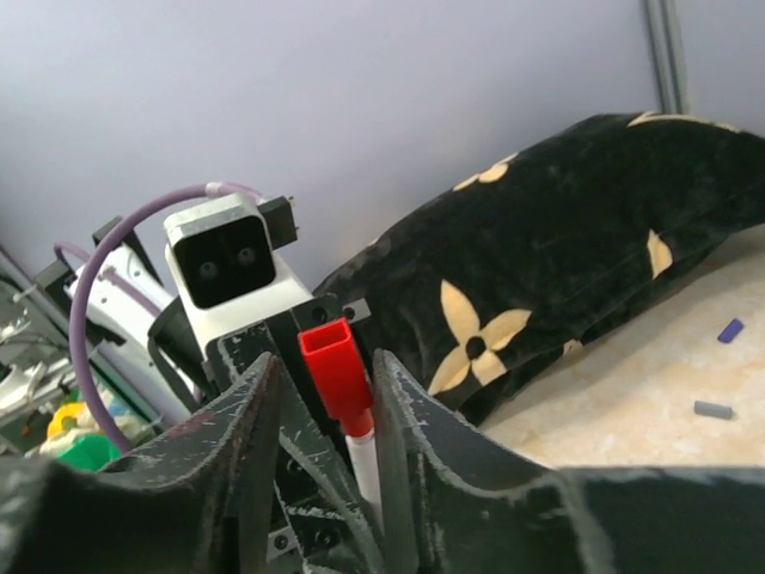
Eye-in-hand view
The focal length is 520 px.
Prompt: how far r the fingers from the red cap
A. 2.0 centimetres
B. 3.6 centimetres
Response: A

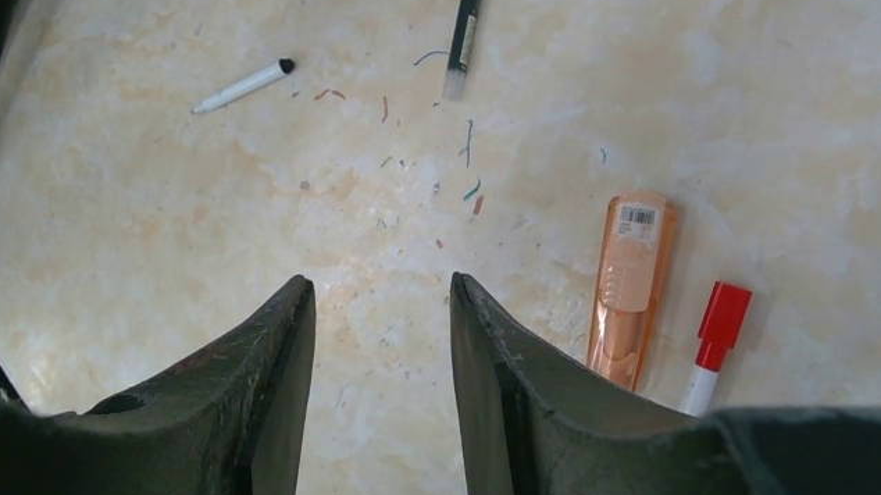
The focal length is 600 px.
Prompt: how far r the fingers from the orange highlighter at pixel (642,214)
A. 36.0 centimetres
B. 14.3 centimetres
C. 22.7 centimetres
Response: B

